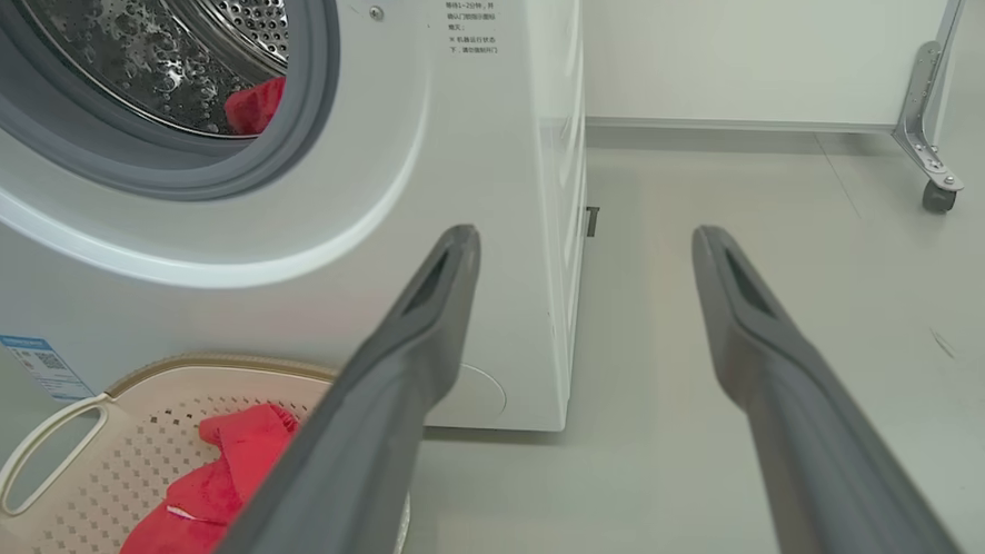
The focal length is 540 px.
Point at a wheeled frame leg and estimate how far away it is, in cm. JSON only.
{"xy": [947, 185], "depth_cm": 84.9}
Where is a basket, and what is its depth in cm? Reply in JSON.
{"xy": [38, 546], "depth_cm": 39.9}
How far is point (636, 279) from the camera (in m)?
0.792
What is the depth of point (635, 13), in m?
0.906
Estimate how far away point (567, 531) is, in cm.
50.8
